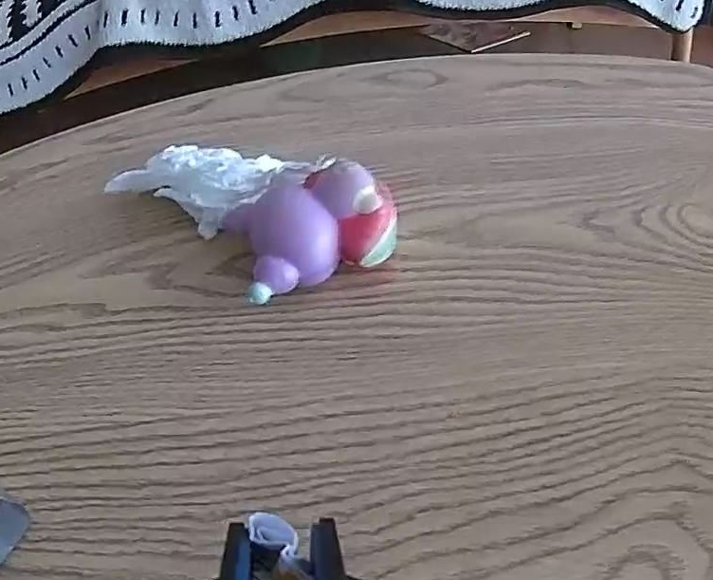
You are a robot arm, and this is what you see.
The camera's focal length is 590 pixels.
Guess how far point x=489, y=570 is from the lens. Round it.
=> About 0.17 meters
hey which is further back, point x=70, y=190 or point x=433, y=44
=> Point x=433, y=44
How much further from the lens than point x=504, y=314 is point x=140, y=217? Round it.
=> About 0.08 meters
Point x=237, y=165 is how far from the camera? Round it.
=> About 0.29 meters
If I'm looking through this camera, how far away is point x=577, y=177? Round it.
=> About 0.30 meters
Q: distance between point x=433, y=44 and point x=140, y=217? Round it.
=> About 1.31 meters
